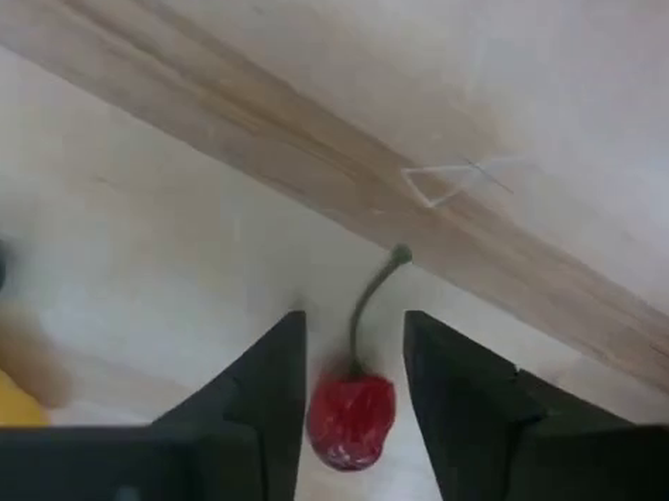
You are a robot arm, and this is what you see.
Figure out the distance from the fingertips to the small red stemmed fruit at (352, 414). Measure in cm.
-> 2.0cm
